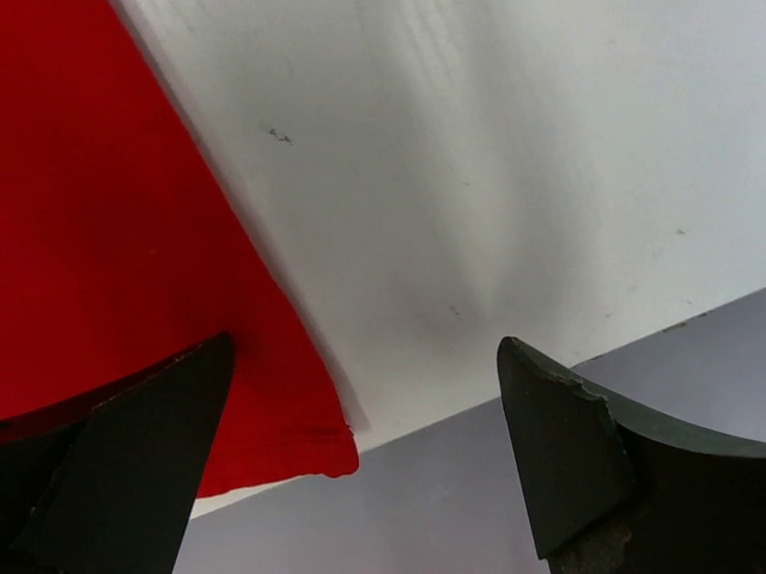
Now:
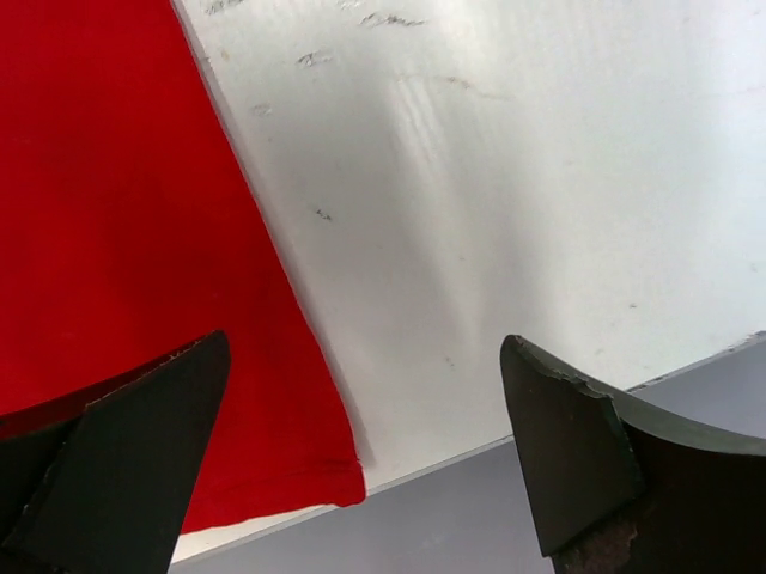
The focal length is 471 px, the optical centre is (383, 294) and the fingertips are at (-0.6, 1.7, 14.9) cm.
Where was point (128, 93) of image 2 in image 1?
out of view
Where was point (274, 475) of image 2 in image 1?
[253, 447]
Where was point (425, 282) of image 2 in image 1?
[419, 217]
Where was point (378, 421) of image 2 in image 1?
[369, 380]
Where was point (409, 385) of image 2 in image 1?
[405, 340]
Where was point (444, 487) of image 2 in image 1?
[449, 442]
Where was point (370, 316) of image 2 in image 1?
[351, 262]
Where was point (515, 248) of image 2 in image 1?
[538, 164]
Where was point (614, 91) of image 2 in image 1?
out of view
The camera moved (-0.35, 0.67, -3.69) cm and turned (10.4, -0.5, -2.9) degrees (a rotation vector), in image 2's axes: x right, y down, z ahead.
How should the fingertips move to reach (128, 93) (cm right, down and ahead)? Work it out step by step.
Same point in image 1: out of view, so can't triangulate
Depth by eye ≈ 13.1 cm
Right of the camera ≈ -7.2 cm
Down from the camera ≈ -5.7 cm
Offset = (right, down, depth) - fingertips = (-7.2, -5.7, 13.1) - (-0.6, 1.7, 14.9) = (-6.6, -7.4, -1.8) cm
Is that point where the fingertips would close? no
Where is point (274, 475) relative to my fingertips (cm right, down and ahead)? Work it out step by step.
Same point in image 1: (253, 447)
Lens distortion: small
With the camera's turn undone = (253, 447) rotated by (-10.4, 0.5, 2.9) degrees = (237, 541)
Parallax in y = 541 - 475 = 66 px
Pixels from centre = 541 - 294 = 247 px
Depth = (focal length * move down - pixels from centre * move ahead) / parallax = (471 * 0.67 - 247 * (-3.69)) / 66 = (315.57 - (-911.43)) / 66 = 1227 / 66 = 18.6 cm
Right of the camera = (x - centre x) * depth / focal length = (274 - 383) * 18.6 / 471 = -4.3 cm
Down from the camera = (y - centre y) * depth / focal length = (475 - 294) * 18.6 / 471 = 7.1 cm
Offset = (right, down, depth) - fingertips = (-4.3, 7.1, 18.6) - (-0.6, 1.7, 14.9) = (-3.7, 5.4, 3.7) cm
Is that point where the fingertips would close? no
